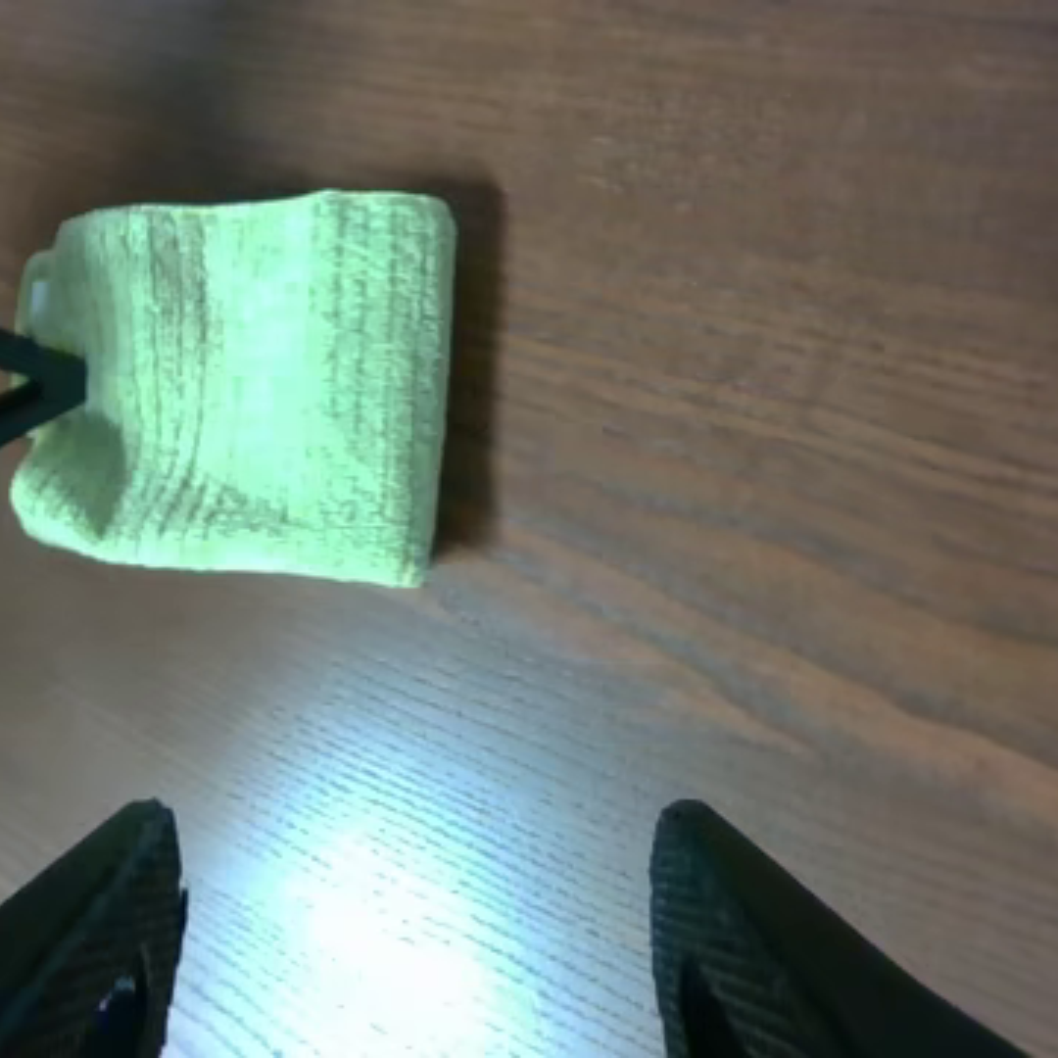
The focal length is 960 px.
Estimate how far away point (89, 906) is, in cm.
7.5
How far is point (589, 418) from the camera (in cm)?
28.2
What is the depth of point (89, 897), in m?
0.075
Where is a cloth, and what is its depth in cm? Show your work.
Location: (254, 318)
Edges: (217, 569), (242, 206)
Size in pixels = sqrt((242 - 217)^2 + (569 - 206)^2) = 364 px
Physical size ≈ 11.0 cm
Distance from the camera = focal length * physical size / size in pixels = 960 * 11.0 / 364 = 29.0 cm
